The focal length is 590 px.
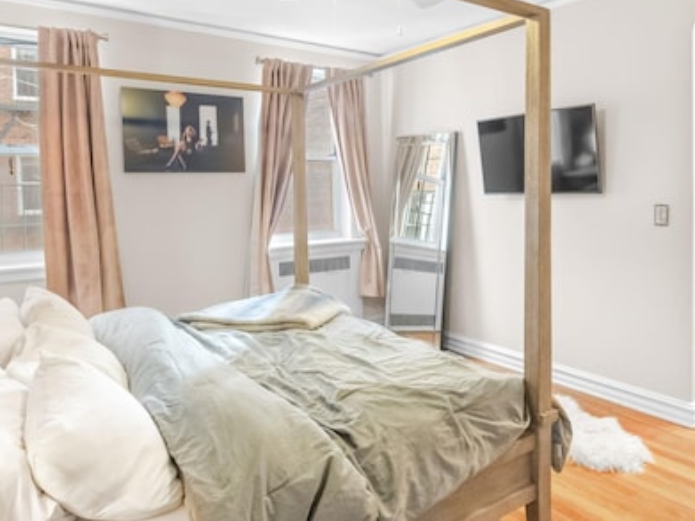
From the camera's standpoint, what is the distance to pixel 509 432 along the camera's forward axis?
1962mm

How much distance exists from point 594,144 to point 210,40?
107 inches

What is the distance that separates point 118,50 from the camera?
3898 mm

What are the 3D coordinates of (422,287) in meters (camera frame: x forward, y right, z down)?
(4.69, 0.61, 0.21)

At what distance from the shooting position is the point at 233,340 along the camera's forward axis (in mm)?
2705

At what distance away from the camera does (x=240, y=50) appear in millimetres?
4332

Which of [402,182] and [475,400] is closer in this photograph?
[475,400]

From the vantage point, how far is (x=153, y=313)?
9.16ft

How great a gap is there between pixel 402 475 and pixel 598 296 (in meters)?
2.33

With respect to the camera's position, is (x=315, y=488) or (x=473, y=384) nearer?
(x=315, y=488)

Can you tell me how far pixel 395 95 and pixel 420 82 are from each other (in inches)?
12.3

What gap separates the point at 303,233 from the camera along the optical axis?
3.56m

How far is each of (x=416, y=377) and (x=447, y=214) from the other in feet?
8.37

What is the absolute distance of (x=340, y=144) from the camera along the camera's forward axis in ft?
15.7

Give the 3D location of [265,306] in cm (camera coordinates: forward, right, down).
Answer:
(309, -41, 24)

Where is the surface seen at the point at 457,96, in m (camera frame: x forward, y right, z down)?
(4.38, 0.85, -1.25)

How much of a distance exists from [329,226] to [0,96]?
7.94ft

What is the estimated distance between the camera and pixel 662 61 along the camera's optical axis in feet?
9.96

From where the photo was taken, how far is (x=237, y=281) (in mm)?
4412

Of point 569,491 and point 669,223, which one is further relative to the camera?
point 669,223

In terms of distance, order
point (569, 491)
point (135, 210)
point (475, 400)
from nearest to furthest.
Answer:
point (475, 400) → point (569, 491) → point (135, 210)

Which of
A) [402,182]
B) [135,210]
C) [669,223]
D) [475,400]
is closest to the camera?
[475,400]

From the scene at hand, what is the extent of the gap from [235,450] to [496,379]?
3.11 feet
